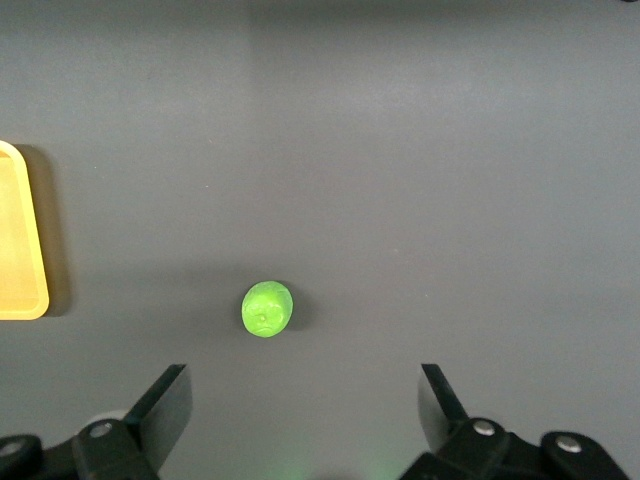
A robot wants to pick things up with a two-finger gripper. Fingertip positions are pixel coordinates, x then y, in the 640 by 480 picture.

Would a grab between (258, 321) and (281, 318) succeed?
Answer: No

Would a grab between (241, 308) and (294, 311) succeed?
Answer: Yes

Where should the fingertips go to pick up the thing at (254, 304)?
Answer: [[237, 297], [296, 319]]

